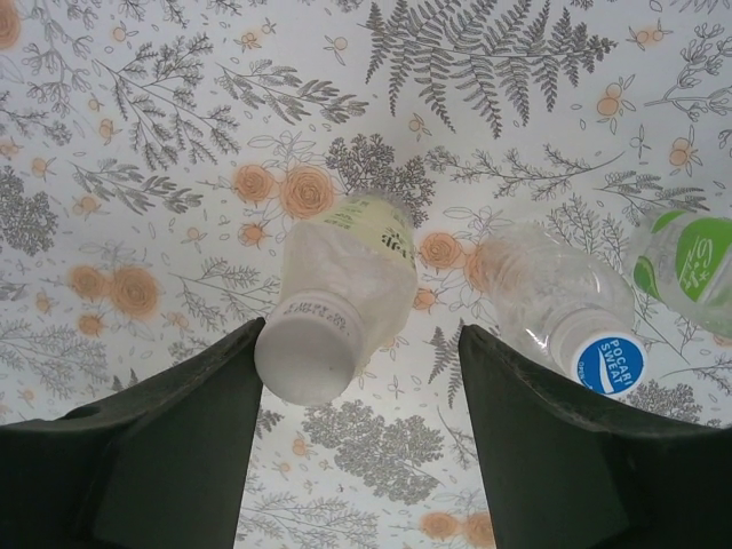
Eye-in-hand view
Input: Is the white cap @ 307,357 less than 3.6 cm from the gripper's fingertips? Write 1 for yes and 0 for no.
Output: 1
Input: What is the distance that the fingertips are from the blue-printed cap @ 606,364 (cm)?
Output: 9.8
